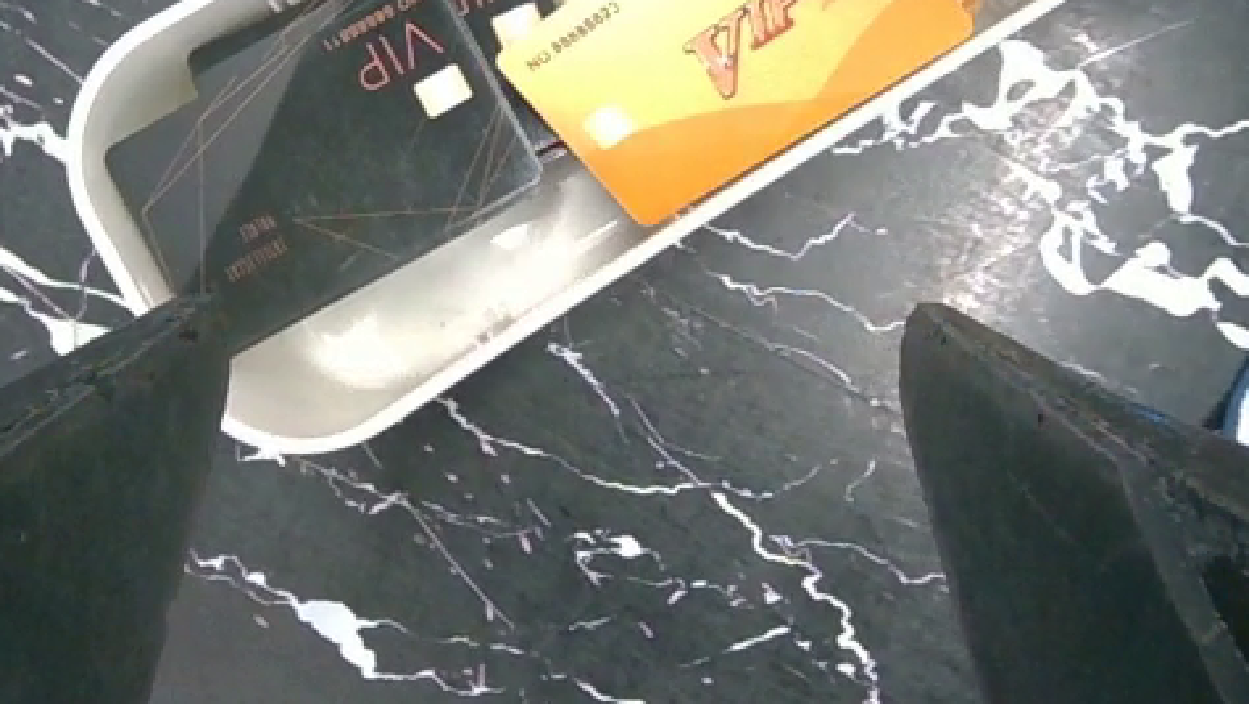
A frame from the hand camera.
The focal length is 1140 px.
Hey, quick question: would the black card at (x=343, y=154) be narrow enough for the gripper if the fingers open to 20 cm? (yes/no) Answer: Yes
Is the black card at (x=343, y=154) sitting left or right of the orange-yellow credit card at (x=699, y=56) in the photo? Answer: Left
